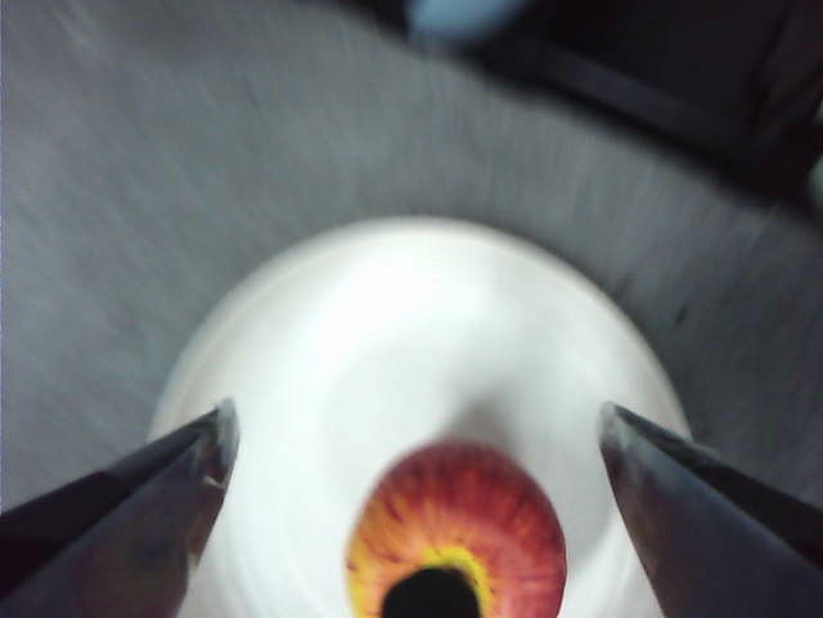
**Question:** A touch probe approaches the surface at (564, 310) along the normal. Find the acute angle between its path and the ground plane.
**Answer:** 52°

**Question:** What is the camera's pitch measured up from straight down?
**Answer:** 13°

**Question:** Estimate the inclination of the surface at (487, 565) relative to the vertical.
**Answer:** 72°

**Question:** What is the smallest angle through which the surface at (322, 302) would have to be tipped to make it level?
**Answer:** 34°

